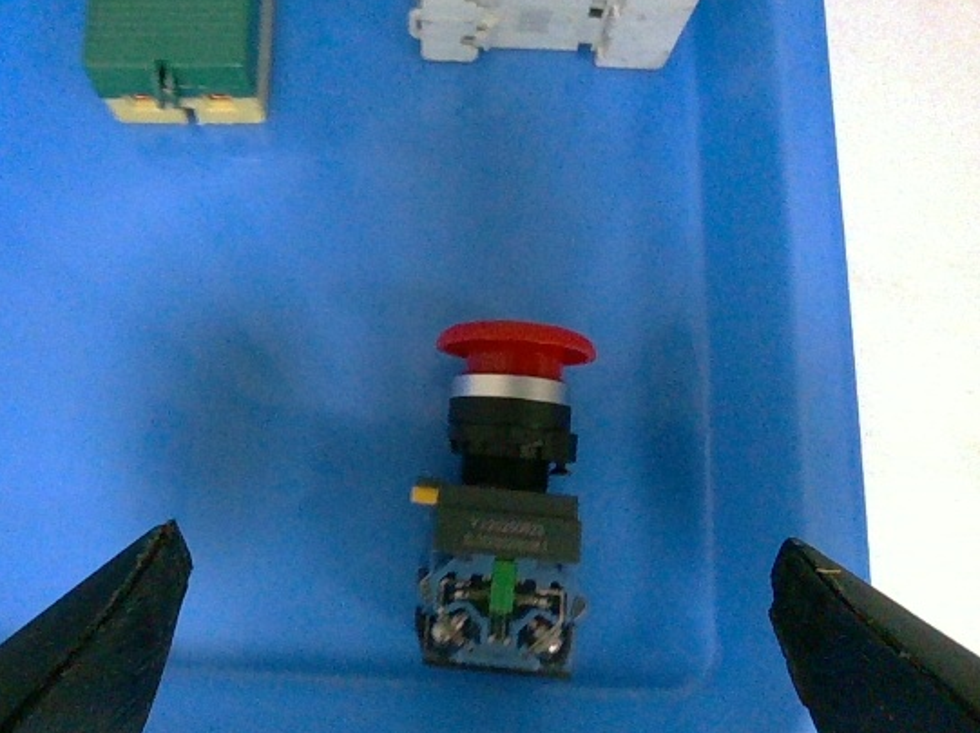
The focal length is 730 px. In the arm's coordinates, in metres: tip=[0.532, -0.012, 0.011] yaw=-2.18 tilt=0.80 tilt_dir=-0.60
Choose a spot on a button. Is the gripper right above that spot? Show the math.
Button: at (504, 480)
Spot straight below the gripper: (440, 549)
Error right in the picture ≈ 0.014 m
Error up in the picture ≈ 0.015 m
Picture right, in the arm's axes = (cos(yaw), sin(yaw)) = (cos(-2.18), sin(-2.18)) = (-0.572, -0.820)
Picture up, in the arm's axes = (-sin(yaw), cos(yaw)) = (0.820, -0.572)
Move = error right * picture right + error up * picture up = 0.014 * (-0.572, -0.820) + 0.015 * (0.820, -0.572) = (0.004, -0.020) m
Target = tip + move = (0.532, -0.012) + (0.004, -0.020) = (0.536, -0.032) m
Length of the move = sqrt(0.004^2 + (-0.020)^2) = 0.02040 m
Lined up (within 0.02 m)? 0.02040 >= 0.02, so no
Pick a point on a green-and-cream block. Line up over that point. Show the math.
Green-and-cream block: at (178, 26)
Spot straight below the gripper: (440, 549)
Error right in the picture ≈ -0.068 m
Error up in the picture ≈ 0.129 m
Picture right, in the arm's axes = (cos(yaw), sin(yaw)) = (cos(-2.18), sin(-2.18)) = (-0.572, -0.820)
Picture up, in the arm's axes = (-sin(yaw), cos(yaw)) = (0.820, -0.572)
Move = error right * picture right + error up * picture up = -0.068 * (-0.572, -0.820) + 0.129 * (0.820, -0.572) = (0.145, -0.018) m
Target = tip + move = (0.532, -0.012) + (0.145, -0.018) = (0.677, -0.030) m
Length of the move = sqrt(0.145^2 + (-0.018)^2) = 0.146 m
Lined up to begin with (within 0.02 m)? 0.146 >= 0.02, so no
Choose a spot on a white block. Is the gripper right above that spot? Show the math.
White block: at (557, 0)
Spot straight below the gripper: (440, 549)
Error right in the picture ≈ 0.031 m
Error up in the picture ≈ 0.145 m
Picture right, in the arm's axes = (cos(yaw), sin(yaw)) = (cos(-2.18), sin(-2.18)) = (-0.572, -0.820)
Picture up, in the arm's axes = (-sin(yaw), cos(yaw)) = (0.820, -0.572)
Move = error right * picture right + error up * picture up = 0.031 * (-0.572, -0.820) + 0.145 * (0.820, -0.572) = (0.101, -0.108) m
Target = tip + move = (0.532, -0.012) + (0.101, -0.108) = (0.633, -0.120) m
Length of the move = sqrt(0.101^2 + (-0.108)^2) = 0.148 m
Lined up (within 0.02 m)? 0.148 >= 0.02, so no
